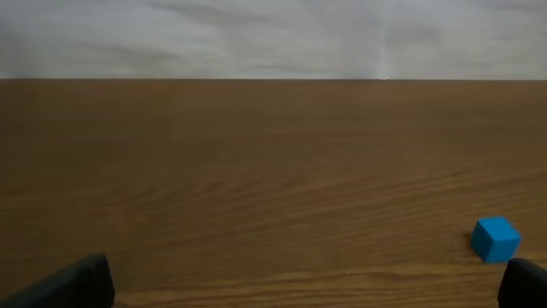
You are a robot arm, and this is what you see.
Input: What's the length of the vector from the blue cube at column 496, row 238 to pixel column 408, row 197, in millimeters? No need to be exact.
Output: About 99 millimeters.
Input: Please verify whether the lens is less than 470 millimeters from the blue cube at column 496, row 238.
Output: Yes.
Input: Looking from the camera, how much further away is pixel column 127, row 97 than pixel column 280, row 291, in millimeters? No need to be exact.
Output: About 258 millimeters.
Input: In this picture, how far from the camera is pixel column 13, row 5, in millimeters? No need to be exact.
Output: About 551 millimeters.
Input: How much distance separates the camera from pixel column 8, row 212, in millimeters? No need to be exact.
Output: About 374 millimeters.
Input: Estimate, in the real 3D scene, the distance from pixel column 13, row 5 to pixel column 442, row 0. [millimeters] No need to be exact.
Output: About 616 millimeters.
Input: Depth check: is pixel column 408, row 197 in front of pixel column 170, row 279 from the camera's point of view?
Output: No.
